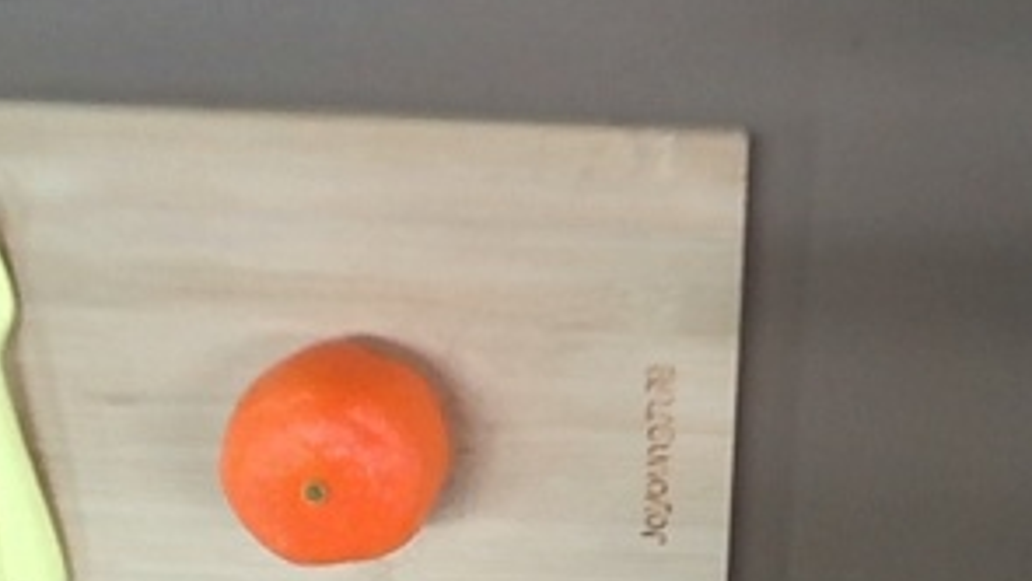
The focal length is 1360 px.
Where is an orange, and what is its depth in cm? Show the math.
Pixel: (337, 439)
Edges: (222, 453), (449, 453)
Span in pixels = 449 - 222 = 227 px
True span ≈ 7.4 cm
Distance = focal length × true span / span in pixels = 1360 × 7.4 / 227 = 44.3 cm
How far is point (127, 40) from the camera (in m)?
0.469
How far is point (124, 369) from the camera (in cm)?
49.1
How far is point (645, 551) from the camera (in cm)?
50.2
